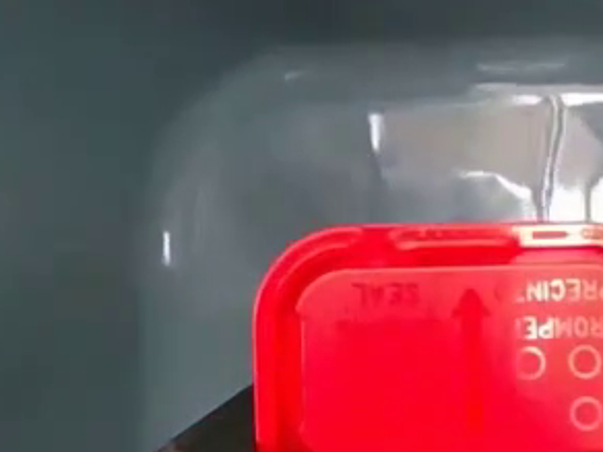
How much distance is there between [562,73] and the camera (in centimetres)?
15.7

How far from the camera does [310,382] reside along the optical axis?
0.07 metres

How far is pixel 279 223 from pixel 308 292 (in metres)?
0.09

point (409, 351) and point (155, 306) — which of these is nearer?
point (409, 351)

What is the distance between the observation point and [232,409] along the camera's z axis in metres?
0.09

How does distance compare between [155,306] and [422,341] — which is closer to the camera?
[422,341]

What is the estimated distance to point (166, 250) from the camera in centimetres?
16.7

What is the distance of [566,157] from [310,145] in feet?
0.20

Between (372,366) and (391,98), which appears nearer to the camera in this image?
(372,366)

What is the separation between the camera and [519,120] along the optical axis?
15.9cm

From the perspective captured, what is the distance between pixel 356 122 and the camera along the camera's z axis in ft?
0.53

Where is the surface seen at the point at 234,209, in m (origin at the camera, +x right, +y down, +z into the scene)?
(-0.016, -0.004, 0.167)

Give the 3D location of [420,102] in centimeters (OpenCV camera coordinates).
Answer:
(2.9, -3.0, 16.2)

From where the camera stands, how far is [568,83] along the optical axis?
0.16 meters

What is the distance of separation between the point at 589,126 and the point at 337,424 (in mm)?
118

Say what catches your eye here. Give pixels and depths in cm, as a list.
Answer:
- bright pink square box (467, 389): 6.7 cm

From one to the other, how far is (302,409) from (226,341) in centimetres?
9.8

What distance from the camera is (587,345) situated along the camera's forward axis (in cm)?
6.6
